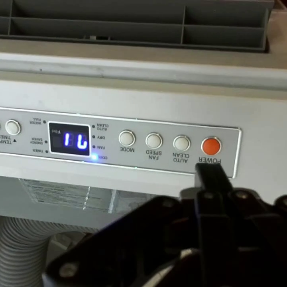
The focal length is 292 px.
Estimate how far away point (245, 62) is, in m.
0.255
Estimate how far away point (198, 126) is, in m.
0.258
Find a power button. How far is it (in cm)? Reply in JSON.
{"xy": [211, 146], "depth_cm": 26.3}
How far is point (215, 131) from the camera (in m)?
0.258
